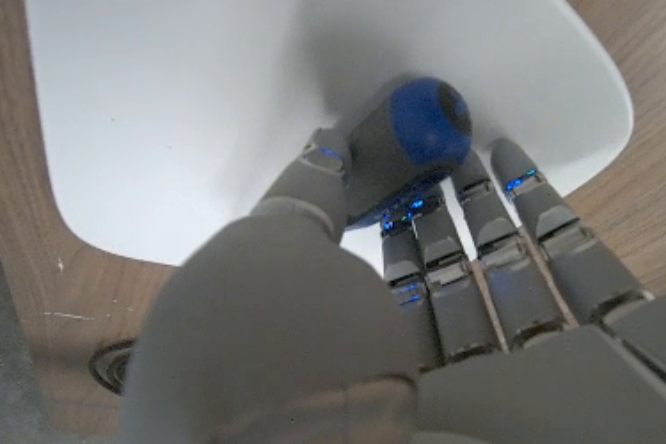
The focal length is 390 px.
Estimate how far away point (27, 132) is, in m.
0.18
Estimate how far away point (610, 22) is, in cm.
14.2
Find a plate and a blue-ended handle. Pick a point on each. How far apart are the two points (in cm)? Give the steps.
Plate: pixel (221, 61), depth ≈ 14.5 cm
Blue-ended handle: pixel (421, 123), depth ≈ 12.8 cm
Offset in the image plane ≈ 7.7 cm
Depth offset = 14.5 - 12.8 = 1.7 cm
Total distance = sqrt(offset in the image plane^2 + depth offset^2) = sqrt(7.7^2 + 1.7^2) = 7.9 cm
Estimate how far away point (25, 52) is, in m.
0.15
